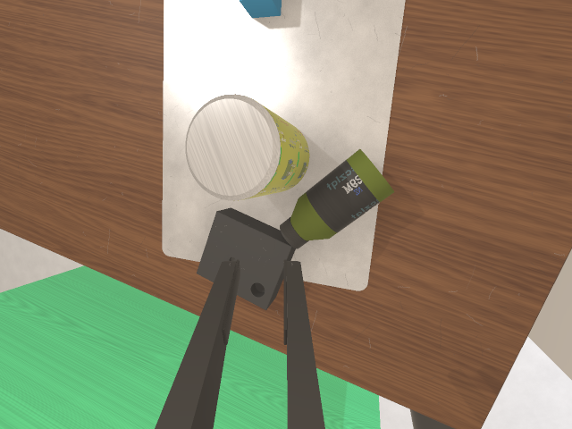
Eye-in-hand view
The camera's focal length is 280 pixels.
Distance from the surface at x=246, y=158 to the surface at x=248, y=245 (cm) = 11.7 centimeters
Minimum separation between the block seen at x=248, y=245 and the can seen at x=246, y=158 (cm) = 3.5 centimeters
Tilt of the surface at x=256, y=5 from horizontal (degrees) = 90 deg
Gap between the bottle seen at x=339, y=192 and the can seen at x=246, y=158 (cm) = 1.4 centimeters
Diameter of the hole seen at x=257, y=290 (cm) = 1.5 centimeters
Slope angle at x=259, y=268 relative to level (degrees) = 0 deg
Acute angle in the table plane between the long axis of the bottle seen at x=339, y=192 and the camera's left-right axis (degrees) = 39 deg
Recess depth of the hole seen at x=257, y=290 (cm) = 1.2 centimeters
